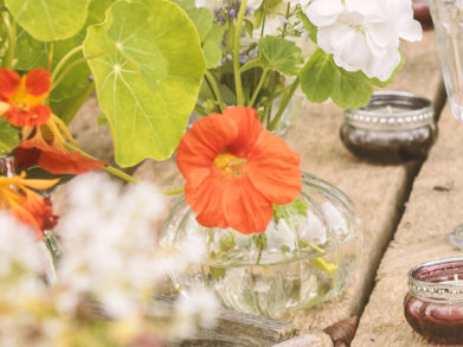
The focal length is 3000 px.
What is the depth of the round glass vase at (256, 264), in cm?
149.1
